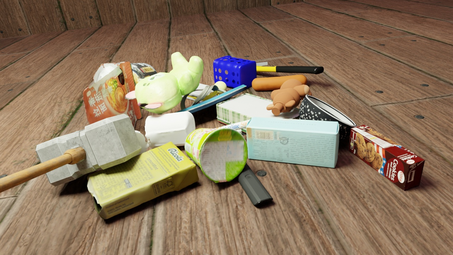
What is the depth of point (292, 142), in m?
0.608
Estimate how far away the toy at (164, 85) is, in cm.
79.2
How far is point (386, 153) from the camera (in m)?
0.569
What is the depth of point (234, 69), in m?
0.992
